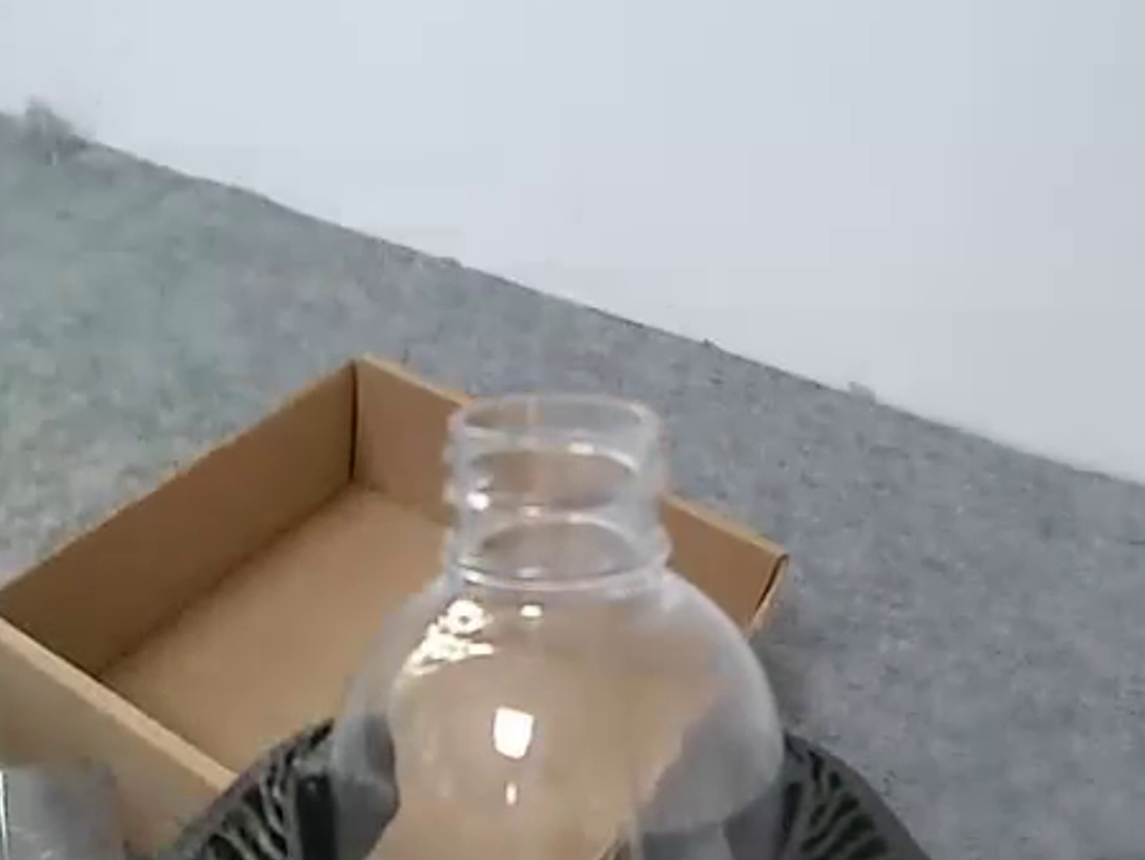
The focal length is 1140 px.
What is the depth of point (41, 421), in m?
0.397
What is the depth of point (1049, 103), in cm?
40.1
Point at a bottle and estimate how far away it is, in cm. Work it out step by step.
Location: (561, 739)
Opposite edges: (332, 759), (779, 759)
Span in pixels = 779 - 332 = 447 px
Physical span ≈ 4.4 cm
Depth = focal length · physical span / span in pixels = 1140 · 4.4 / 447 = 11.2 cm
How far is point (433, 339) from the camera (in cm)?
47.0
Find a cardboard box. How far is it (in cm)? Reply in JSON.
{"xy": [192, 632], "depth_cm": 33.4}
